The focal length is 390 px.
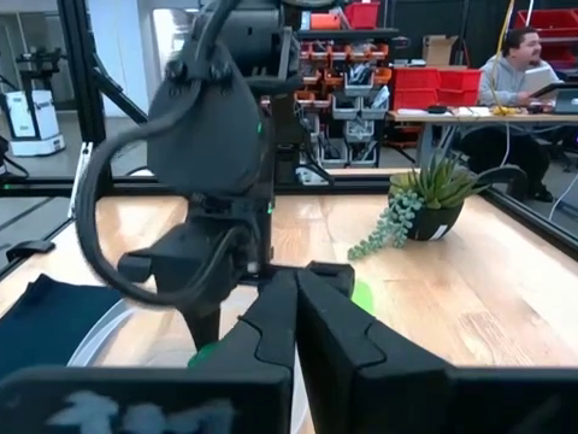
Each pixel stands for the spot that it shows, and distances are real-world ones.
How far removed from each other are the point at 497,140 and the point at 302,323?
294.6cm

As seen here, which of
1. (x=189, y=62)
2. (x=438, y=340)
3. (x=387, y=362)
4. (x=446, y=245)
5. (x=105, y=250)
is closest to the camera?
(x=387, y=362)

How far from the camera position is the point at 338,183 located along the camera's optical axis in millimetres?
734

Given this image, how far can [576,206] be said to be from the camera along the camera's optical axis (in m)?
2.772

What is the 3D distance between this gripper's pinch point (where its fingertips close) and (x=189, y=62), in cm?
14.8

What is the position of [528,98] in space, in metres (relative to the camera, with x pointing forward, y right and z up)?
(2.193, 1.273, 0.635)

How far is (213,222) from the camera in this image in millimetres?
242

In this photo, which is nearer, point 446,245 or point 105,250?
point 105,250

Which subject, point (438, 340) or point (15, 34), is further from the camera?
point (15, 34)

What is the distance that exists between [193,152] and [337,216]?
0.442m

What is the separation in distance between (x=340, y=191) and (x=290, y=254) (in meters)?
0.257

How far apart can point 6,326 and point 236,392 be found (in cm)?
39.9

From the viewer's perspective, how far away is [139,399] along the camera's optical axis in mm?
34

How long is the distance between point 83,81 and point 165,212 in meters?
0.265

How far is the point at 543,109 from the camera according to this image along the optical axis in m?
2.136

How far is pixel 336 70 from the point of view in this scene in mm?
2055

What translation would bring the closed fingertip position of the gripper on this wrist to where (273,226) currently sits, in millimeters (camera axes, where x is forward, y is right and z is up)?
(473, -24, 5)

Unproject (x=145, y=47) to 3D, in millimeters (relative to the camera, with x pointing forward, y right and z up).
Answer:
(3988, -1525, 1792)

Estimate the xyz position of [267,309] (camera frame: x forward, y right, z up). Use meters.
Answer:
(0.079, -0.004, -0.019)

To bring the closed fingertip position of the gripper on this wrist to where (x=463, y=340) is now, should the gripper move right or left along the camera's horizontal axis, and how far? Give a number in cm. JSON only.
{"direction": "right", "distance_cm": 15.6}

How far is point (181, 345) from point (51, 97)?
12.346 ft

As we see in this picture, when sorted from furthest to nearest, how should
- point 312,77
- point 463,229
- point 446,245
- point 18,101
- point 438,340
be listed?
1. point 18,101
2. point 312,77
3. point 463,229
4. point 446,245
5. point 438,340

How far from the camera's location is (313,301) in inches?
3.29

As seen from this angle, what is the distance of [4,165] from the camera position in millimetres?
670

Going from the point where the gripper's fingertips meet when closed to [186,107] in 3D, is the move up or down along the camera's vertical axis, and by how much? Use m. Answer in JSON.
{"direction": "up", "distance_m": 0.076}

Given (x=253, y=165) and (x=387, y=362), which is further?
(x=253, y=165)

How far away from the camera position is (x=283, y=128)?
2.254 feet
